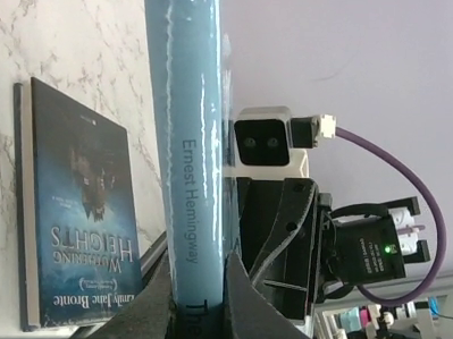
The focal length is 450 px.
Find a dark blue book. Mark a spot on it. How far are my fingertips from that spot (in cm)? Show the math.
Where the fingertips would meet: at (200, 261), depth ≈ 14.9 cm
Dark blue book: at (77, 221), depth ≈ 40.2 cm
Forward = object depth - fingertip depth = 40.2 - 14.9 = 25.3 cm
Right of the fingertips ≈ -11.4 cm
Down from the fingertips ≈ -0.4 cm
Distance = √(forward² + right² + down²) = √(25.3² + (-11.4)² + (-0.4)²) = 27.8 cm
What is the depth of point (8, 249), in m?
0.352
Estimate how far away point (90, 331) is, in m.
0.417
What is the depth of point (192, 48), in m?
0.080
